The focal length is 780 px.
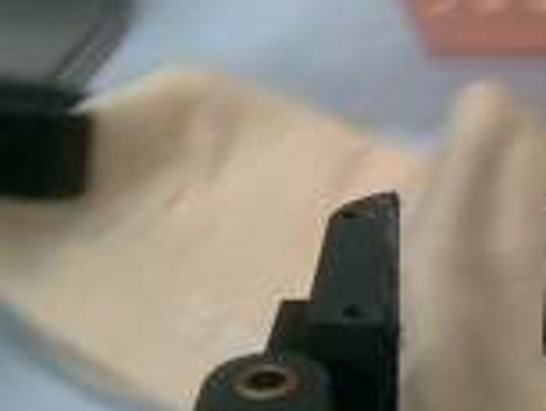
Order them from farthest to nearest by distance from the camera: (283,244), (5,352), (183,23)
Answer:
(183,23), (5,352), (283,244)

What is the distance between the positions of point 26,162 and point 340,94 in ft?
0.286

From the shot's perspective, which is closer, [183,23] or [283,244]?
[283,244]

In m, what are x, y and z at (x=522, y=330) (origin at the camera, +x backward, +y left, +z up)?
(-0.120, -0.040, -0.020)

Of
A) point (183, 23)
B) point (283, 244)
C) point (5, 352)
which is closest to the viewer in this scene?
point (283, 244)

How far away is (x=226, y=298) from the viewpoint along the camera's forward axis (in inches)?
7.38

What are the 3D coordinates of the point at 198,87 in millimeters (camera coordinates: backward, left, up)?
(-210, 18, 31)

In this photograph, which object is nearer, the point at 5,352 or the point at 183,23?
the point at 5,352

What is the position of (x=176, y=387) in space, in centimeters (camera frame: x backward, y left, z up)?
(-17.9, 2.1, -4.1)

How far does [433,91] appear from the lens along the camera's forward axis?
0.699 ft

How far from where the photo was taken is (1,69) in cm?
32.6

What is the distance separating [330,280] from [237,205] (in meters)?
0.121

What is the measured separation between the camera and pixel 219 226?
201 mm

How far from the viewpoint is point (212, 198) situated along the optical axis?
20.7cm

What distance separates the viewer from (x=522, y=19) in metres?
0.195

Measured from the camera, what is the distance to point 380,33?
0.241 m

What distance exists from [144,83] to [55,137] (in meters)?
0.027

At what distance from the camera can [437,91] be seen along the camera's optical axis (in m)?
0.212

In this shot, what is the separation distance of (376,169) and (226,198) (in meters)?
0.040

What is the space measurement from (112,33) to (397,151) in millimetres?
155

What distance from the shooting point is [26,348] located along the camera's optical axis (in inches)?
8.56

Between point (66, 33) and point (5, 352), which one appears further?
point (66, 33)
